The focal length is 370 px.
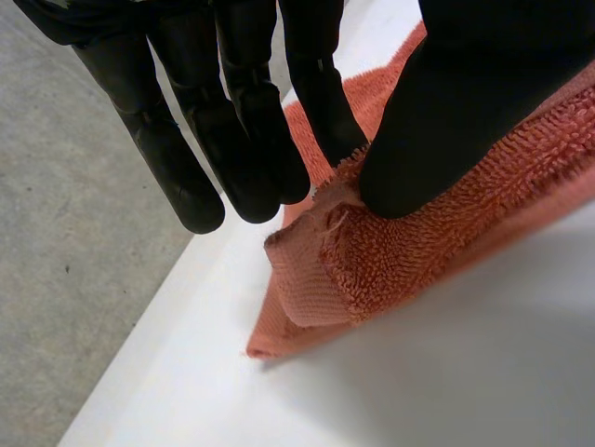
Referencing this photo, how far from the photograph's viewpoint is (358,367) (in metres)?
0.124

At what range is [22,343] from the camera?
0.384 m

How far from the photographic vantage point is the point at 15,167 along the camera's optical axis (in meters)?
0.398

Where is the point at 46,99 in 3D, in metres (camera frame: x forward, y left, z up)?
(0.421, 0.293, 0.148)

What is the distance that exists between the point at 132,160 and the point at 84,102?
8.6 cm

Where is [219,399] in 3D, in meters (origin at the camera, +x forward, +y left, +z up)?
(0.177, 0.038, -0.084)

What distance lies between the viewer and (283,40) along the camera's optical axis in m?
0.611

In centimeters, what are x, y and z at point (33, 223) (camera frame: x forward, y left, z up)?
(40.1, 29.3, 0.3)

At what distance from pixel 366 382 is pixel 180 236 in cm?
41.2

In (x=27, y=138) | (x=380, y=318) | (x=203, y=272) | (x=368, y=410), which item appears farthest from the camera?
(x=27, y=138)

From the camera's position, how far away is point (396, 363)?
0.114 m

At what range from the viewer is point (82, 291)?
419 millimetres

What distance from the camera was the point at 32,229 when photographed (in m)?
0.399

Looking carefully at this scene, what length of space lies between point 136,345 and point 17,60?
0.347m

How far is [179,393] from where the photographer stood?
0.717ft

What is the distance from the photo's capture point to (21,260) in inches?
15.43

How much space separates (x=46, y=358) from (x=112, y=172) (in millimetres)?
221

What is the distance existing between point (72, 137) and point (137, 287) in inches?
7.69

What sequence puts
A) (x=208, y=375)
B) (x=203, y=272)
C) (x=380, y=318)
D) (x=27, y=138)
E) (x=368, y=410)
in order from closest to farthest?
(x=368, y=410) < (x=380, y=318) < (x=208, y=375) < (x=203, y=272) < (x=27, y=138)

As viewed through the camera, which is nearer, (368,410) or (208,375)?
(368,410)

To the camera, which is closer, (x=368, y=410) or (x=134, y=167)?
(x=368, y=410)

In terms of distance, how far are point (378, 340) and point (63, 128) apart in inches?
17.94
